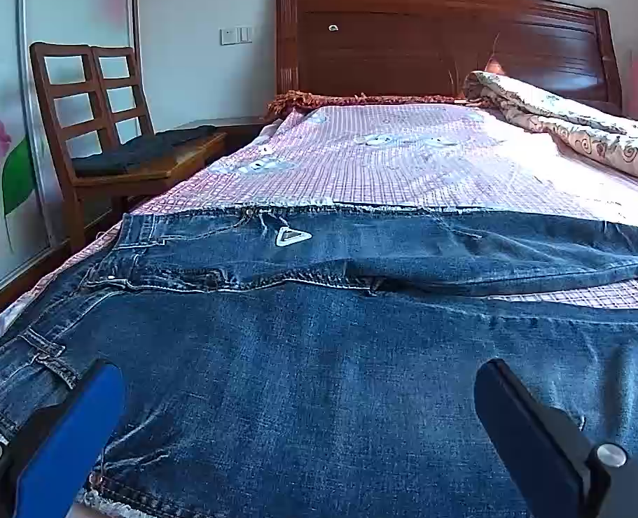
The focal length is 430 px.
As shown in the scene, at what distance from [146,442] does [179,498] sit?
4.3 centimetres

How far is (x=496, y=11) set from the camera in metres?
1.715

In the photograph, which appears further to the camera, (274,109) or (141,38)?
(141,38)

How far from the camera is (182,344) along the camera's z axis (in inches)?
11.40

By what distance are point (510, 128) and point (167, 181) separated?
3.391 feet

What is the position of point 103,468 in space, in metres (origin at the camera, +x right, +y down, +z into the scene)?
(-0.114, 0.115, 0.192)

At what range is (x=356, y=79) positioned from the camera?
1.849m

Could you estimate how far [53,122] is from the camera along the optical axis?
3.261 feet

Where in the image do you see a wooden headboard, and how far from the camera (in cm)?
[436,42], 178.3 cm

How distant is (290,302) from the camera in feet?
1.095

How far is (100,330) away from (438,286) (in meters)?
0.273

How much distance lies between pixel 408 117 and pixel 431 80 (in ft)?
2.081

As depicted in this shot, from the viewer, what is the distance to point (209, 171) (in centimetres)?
83.3

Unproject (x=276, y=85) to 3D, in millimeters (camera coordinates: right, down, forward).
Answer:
(-189, -786, 1842)

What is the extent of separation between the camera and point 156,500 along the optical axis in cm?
18.1

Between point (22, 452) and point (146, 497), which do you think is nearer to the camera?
point (22, 452)

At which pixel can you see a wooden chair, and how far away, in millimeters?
(108,125), 1342 millimeters

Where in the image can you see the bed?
[436,154]

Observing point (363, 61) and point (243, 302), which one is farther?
point (363, 61)

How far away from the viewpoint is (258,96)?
2015 millimetres
